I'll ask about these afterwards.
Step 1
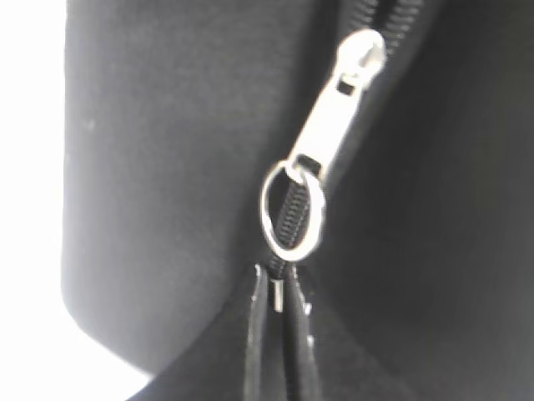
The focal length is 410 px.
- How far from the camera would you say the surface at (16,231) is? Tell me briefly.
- Looks like 18 centimetres.
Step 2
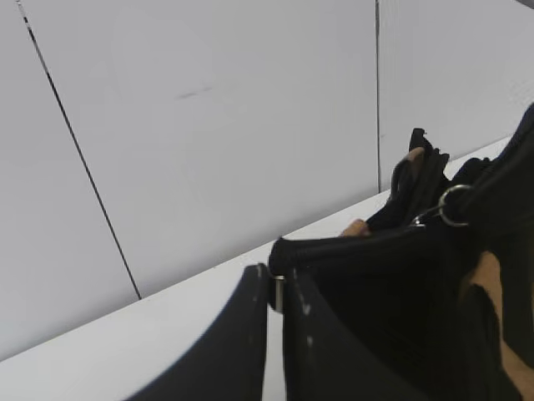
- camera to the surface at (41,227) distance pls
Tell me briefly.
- Its depth is about 42 centimetres.
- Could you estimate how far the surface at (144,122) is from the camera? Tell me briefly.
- That's 43 centimetres.
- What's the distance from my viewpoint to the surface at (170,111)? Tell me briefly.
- 43 centimetres.
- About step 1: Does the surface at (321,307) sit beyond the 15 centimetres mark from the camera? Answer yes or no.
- No.
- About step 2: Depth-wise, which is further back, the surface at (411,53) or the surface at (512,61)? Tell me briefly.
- It's the surface at (512,61).
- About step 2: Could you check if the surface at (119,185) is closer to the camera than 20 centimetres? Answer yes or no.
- No.
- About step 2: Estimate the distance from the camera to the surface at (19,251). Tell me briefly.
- I'd estimate 42 centimetres.
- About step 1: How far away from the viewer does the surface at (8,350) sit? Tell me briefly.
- About 14 centimetres.
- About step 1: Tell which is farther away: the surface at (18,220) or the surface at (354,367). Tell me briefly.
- The surface at (18,220).
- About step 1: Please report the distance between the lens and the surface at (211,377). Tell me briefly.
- It's roughly 7 centimetres from the lens.
